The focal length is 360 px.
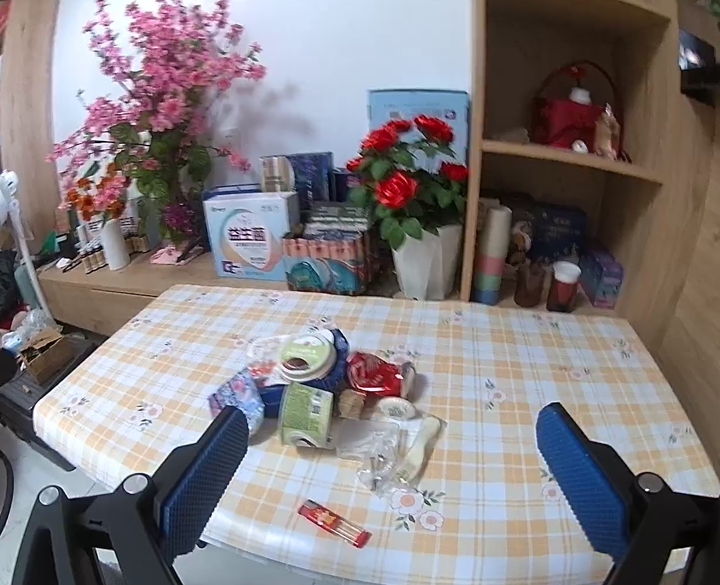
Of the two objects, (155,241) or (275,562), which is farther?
(155,241)

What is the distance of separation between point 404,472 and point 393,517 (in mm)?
59

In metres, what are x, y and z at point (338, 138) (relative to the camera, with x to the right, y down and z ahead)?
(-0.074, -0.479, 1.044)

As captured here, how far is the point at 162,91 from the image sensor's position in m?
0.83

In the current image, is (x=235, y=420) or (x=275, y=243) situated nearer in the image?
(x=235, y=420)

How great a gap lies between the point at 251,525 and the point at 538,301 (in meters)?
0.76

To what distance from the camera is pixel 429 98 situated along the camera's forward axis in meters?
0.84

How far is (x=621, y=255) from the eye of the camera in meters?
0.73

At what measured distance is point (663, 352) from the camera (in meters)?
0.64

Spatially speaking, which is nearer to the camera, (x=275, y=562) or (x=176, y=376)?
(x=275, y=562)

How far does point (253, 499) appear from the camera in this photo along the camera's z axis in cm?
37.2

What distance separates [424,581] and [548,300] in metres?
0.70

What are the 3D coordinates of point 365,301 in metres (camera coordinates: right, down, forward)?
(0.012, 0.021, 0.799)

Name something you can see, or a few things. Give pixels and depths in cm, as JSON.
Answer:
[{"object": "green paper cup", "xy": [307, 415], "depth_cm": 39.3}, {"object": "table", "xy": [539, 379], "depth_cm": 53.6}, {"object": "blue foil wrapper", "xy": [238, 397], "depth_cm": 49.3}, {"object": "round lid", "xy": [304, 358], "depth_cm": 51.0}, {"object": "spoon", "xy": [428, 433], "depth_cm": 44.3}, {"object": "small red packet", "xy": [334, 523], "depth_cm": 34.3}]

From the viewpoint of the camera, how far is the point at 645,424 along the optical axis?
404 mm

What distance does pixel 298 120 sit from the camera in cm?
105.1

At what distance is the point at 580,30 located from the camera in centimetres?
61.4

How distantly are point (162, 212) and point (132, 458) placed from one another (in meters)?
1.00
